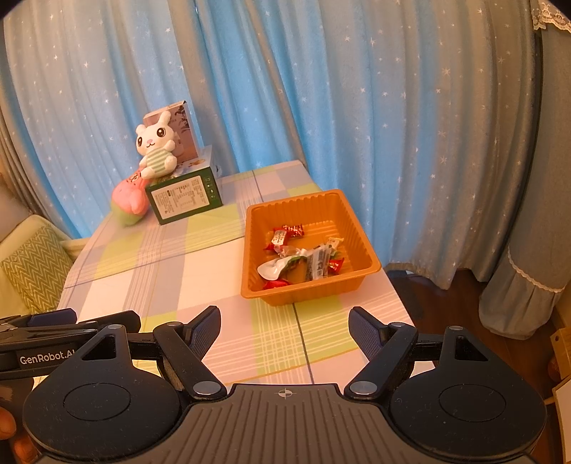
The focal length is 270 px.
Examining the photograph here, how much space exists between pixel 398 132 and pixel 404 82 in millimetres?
206

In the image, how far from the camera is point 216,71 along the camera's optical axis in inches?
30.31

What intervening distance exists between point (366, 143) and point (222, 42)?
0.650m

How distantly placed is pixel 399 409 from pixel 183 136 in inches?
34.05

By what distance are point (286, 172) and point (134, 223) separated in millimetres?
541

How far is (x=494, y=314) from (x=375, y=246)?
73.2 centimetres

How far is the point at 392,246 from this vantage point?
50.69 inches

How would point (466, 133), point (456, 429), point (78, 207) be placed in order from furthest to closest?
1. point (78, 207)
2. point (466, 133)
3. point (456, 429)

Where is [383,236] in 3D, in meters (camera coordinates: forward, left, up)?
(1.240, -0.476, 0.052)

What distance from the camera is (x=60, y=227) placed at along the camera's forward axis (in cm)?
128.1

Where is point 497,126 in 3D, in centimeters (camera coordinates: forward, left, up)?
(74.7, -86.8, 49.4)

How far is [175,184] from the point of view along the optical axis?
0.694m

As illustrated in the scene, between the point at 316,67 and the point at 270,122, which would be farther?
the point at 270,122

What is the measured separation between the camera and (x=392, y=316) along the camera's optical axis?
0.389 m

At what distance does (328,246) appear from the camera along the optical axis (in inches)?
19.39

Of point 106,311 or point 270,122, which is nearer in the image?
point 106,311

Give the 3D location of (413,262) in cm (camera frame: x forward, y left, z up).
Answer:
(134.2, -70.3, -8.5)

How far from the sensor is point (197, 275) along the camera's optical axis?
55.1cm

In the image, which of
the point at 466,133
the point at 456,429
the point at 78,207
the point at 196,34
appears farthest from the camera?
the point at 78,207

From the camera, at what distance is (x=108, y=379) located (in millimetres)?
52

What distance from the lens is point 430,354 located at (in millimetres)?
80

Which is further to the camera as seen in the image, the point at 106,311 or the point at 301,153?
the point at 301,153

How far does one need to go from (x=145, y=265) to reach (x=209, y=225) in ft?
0.658
